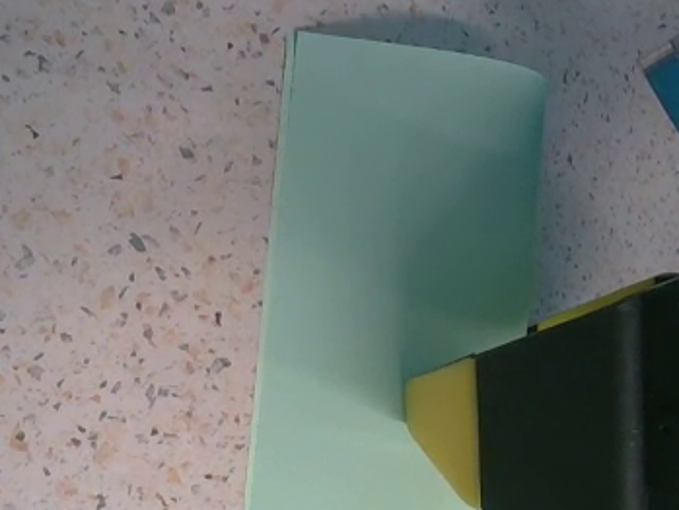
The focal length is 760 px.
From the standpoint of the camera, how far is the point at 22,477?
0.158 m

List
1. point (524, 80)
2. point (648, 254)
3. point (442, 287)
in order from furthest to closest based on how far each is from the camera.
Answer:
point (648, 254) > point (524, 80) > point (442, 287)

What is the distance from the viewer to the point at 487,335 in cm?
26.0

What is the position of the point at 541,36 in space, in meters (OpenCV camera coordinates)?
(0.075, -0.082, 0.293)

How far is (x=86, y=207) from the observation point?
0.558 ft

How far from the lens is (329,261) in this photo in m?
0.219

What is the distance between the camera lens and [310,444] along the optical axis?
0.699 feet

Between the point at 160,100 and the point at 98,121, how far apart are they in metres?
0.018

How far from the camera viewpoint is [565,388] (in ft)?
0.539

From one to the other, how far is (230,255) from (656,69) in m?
0.116

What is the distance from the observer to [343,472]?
221 millimetres

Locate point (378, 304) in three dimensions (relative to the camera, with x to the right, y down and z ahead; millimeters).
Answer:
(12, 15, 232)

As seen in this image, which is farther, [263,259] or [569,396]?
[263,259]

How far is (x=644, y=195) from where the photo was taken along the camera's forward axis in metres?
0.345

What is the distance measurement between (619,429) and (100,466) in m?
0.114

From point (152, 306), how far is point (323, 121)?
0.075m

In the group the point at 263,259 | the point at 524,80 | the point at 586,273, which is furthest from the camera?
the point at 586,273

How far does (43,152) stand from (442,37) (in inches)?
5.62

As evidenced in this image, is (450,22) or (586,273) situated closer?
(450,22)

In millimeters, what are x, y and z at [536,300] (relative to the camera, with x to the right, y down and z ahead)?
(73, 17, 289)

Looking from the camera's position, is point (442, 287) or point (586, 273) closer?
point (442, 287)

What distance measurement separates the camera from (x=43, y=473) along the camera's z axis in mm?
161
